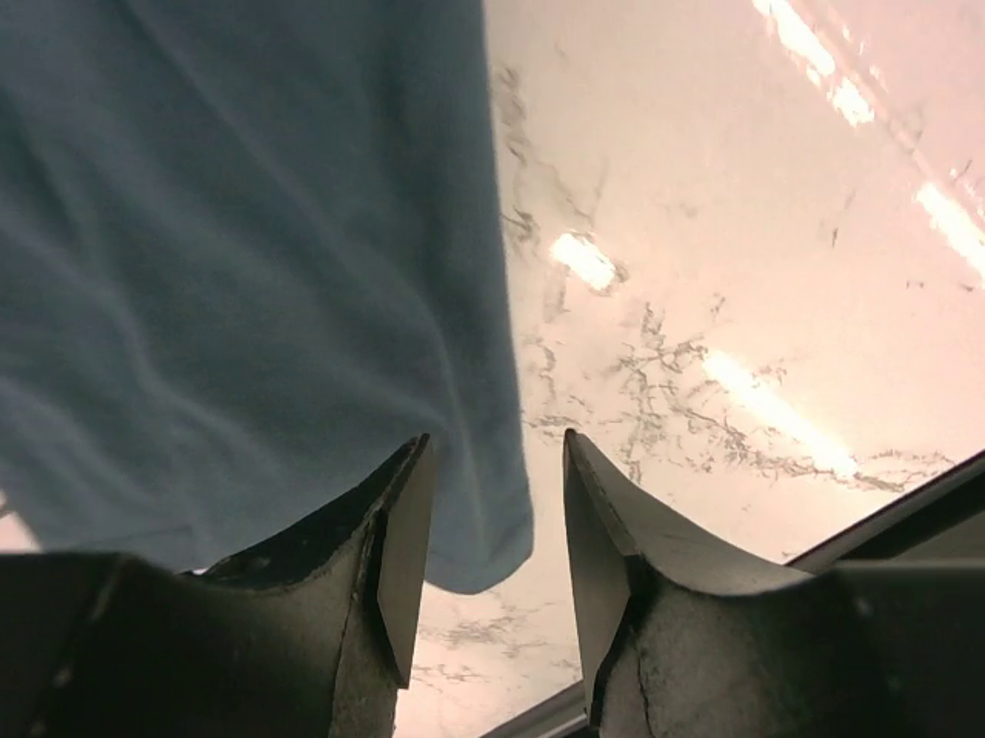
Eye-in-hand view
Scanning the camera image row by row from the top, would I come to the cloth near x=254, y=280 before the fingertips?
Yes.

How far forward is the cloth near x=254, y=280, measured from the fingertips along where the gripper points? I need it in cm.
5 cm.

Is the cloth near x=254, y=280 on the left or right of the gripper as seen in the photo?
Pretty sure it's left.

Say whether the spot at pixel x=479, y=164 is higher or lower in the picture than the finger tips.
In the picture, the spot at pixel x=479, y=164 appears higher than the finger tips.

